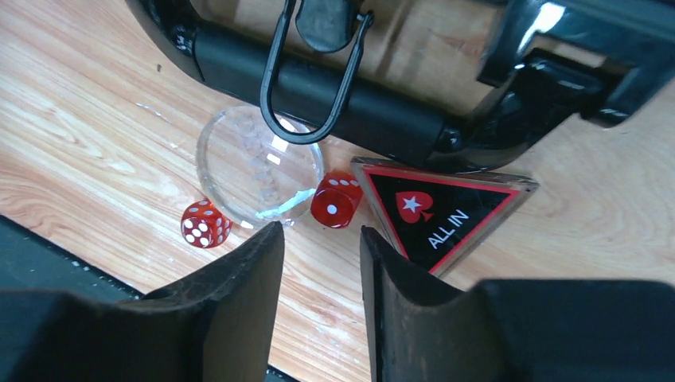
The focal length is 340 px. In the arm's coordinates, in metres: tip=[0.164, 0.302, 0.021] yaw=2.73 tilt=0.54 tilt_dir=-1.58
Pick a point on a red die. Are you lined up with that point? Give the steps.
Red die: at (338, 195)
Where the gripper would land: (326, 219)
Offset right in the picture ≈ 0.009 m
Offset up in the picture ≈ 0.019 m
Picture right, in the arm's axes = (cos(yaw), sin(yaw)) = (cos(2.73), sin(2.73)) = (-0.916, 0.400)
Picture up, in the arm's axes = (-sin(yaw), cos(yaw)) = (-0.400, -0.916)
Move = offset right × picture right + offset up × picture up = 0.009 × (-0.916, 0.400) + 0.019 × (-0.400, -0.916) = (-0.016, -0.014) m
Goal = tip + move = (0.164, 0.302) + (-0.016, -0.014) = (0.148, 0.288) m
Distance to move = √((-0.016)² + (-0.014)²) = 0.021 m
Lined up (within 0.02 m)? 0.021 ≥ 0.02, so no
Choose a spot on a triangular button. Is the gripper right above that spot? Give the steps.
Triangular button: at (439, 211)
Where the gripper would land: (326, 219)
Offset right in the picture ≈ 0.049 m
Offset up in the picture ≈ 0.014 m
Picture right, in the arm's axes = (cos(yaw), sin(yaw)) = (cos(2.73), sin(2.73)) = (-0.916, 0.400)
Picture up, in the arm's axes = (-sin(yaw), cos(yaw)) = (-0.400, -0.916)
Move = offset right × picture right + offset up × picture up = 0.049 × (-0.916, 0.400) + 0.014 × (-0.400, -0.916) = (-0.050, 0.007) m
Goal = tip + move = (0.164, 0.302) + (-0.050, 0.007) = (0.114, 0.309) m
Distance to move = √((-0.050)² + 0.007²) = 0.050 m
Lined up (within 0.02 m)? 0.050 ≥ 0.02, so no
